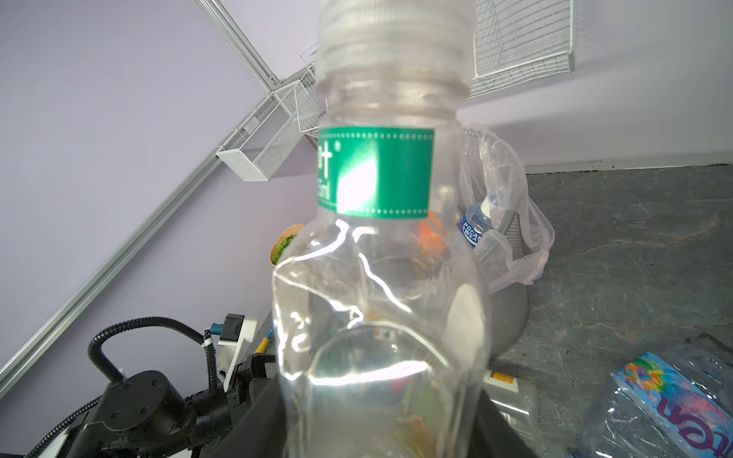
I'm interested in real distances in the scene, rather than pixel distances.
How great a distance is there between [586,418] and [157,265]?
34.12 inches

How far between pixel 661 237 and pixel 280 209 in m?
0.89

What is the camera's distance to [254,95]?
792 millimetres

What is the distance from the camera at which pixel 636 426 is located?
12.07 inches

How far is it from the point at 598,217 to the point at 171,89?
38.40 inches

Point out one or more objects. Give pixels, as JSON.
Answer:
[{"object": "green neck band", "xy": [393, 176]}]

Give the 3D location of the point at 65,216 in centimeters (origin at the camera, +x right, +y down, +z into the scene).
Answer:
(-62.3, -0.7, 52.4)

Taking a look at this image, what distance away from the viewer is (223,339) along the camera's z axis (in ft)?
1.22

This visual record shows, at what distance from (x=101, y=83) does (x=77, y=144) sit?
0.435 ft

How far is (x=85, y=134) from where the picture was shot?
0.54 m

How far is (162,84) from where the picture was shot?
62.8cm

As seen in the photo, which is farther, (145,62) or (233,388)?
(145,62)

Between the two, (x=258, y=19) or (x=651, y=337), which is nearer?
(x=651, y=337)

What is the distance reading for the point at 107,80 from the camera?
0.56 m

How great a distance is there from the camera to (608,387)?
1.111 ft

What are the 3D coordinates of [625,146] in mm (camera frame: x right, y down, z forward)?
(501, -136, 506)

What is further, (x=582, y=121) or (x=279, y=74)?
(x=279, y=74)

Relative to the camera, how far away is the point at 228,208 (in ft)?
2.44
